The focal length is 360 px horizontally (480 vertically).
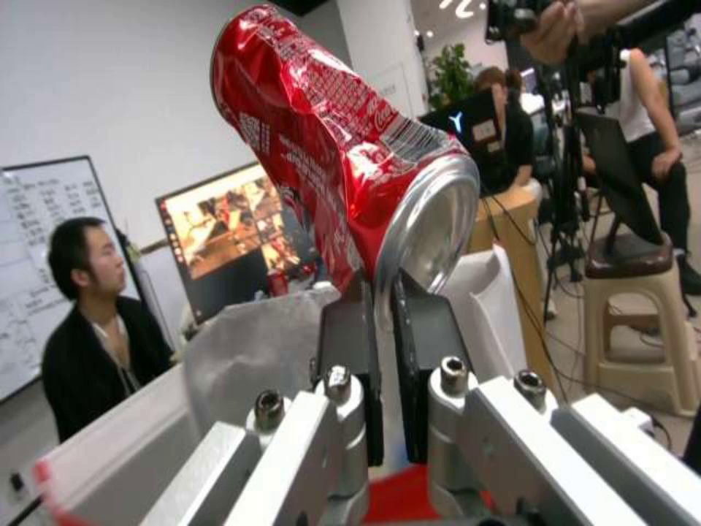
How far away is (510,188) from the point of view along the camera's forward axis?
1.714 m

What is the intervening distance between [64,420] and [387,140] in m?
1.657

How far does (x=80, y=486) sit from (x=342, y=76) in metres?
0.263

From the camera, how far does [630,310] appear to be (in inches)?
66.79

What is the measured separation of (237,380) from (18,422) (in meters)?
2.519

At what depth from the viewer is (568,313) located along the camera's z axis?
7.188 feet

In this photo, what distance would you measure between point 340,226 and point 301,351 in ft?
0.691

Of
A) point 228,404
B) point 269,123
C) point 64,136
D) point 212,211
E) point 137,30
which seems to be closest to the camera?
point 269,123

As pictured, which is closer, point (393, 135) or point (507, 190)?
point (393, 135)

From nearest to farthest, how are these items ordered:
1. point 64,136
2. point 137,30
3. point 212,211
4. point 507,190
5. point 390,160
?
point 390,160 < point 212,211 < point 507,190 < point 64,136 < point 137,30

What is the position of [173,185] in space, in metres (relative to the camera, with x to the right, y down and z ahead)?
(-1.553, -0.537, 3.109)

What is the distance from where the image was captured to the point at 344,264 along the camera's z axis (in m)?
0.151

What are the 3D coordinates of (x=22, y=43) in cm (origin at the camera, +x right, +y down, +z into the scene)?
(-206.4, -105.5, 221.6)

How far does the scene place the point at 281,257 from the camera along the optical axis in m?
1.421

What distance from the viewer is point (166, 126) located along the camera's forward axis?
10.293 ft

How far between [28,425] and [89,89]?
1741 millimetres

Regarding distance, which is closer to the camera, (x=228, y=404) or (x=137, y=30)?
(x=228, y=404)

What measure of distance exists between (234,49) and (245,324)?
0.760 feet

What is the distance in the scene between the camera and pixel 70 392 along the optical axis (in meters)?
1.303

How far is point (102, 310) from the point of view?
1413 mm

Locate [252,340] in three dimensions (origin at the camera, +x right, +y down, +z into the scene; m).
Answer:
(-0.099, 0.056, 0.362)

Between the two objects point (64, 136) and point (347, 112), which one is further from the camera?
point (64, 136)

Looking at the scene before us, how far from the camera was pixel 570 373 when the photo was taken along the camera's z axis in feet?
5.704
